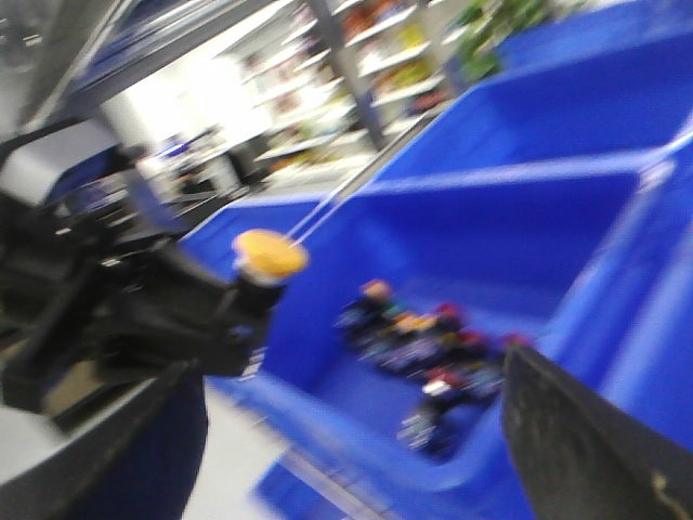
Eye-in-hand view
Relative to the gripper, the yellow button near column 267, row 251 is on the left.
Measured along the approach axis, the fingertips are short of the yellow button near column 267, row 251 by 156 mm.
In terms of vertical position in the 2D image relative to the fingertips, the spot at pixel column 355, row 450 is further down.
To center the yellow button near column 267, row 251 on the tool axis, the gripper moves 43 mm to the left and 27 mm down.
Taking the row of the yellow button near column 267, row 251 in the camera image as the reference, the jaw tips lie below it.
